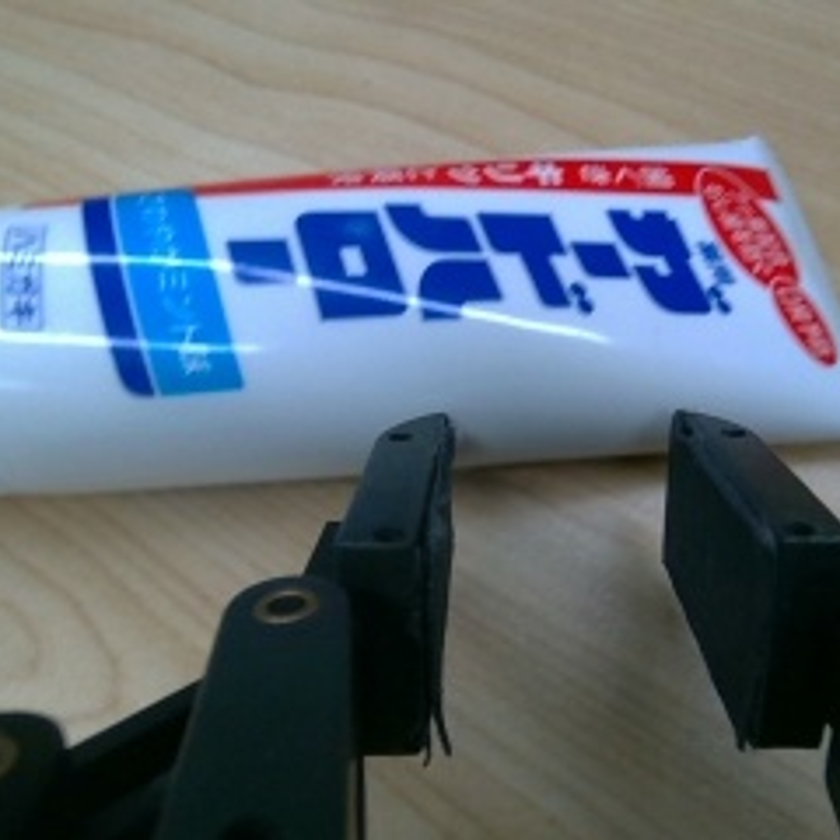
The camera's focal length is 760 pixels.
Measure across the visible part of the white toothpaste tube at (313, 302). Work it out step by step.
Real size: about 4.6 cm
Edge pixels: (305, 178), (325, 475)
Size in the image = sqrt((325 - 305)^2 + (475 - 178)^2) = 298 px
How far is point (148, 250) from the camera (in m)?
0.106
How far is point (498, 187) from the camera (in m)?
0.123
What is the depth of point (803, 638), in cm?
7.0
